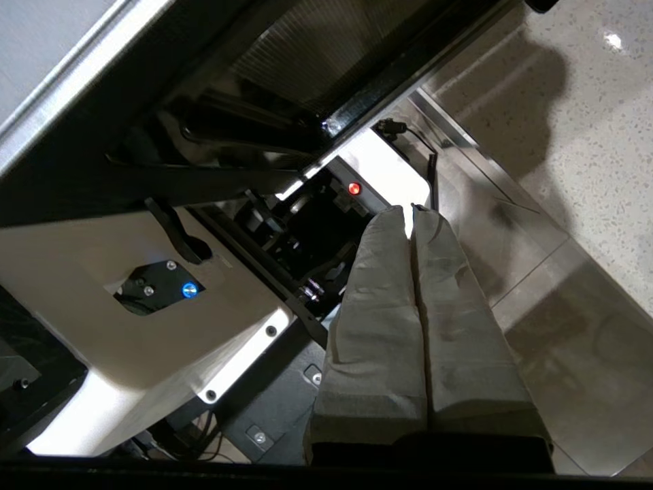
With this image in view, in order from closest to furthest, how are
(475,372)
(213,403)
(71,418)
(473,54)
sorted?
(475,372) < (71,418) < (473,54) < (213,403)

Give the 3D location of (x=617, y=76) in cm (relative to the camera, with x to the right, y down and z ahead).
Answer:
(21.7, -12.6, 30.6)

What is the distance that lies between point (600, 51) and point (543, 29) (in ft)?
0.148

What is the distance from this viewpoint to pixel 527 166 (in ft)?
1.096

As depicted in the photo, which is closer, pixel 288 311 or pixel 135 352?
pixel 135 352

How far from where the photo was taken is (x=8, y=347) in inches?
7.99

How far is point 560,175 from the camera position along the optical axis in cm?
32.9

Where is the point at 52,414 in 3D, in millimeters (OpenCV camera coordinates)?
(-123, 76, 208)

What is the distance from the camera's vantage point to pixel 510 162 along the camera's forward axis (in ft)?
1.106

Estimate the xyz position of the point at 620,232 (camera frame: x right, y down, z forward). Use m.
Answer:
(0.231, -0.010, 0.323)

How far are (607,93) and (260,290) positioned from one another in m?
0.333

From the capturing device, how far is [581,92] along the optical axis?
0.314 m

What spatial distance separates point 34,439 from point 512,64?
0.378 meters

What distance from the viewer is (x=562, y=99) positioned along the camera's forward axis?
0.319 m

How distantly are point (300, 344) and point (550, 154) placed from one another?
0.281 meters

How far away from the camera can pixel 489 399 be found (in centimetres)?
7.3

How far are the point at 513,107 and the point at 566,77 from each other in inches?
1.70

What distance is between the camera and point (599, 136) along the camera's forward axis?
316mm

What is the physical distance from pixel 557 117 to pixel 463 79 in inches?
3.07

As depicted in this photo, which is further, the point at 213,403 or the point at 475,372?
the point at 213,403

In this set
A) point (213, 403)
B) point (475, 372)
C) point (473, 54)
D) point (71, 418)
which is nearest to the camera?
point (475, 372)

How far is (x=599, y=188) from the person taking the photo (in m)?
0.322

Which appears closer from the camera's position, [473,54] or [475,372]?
[475,372]
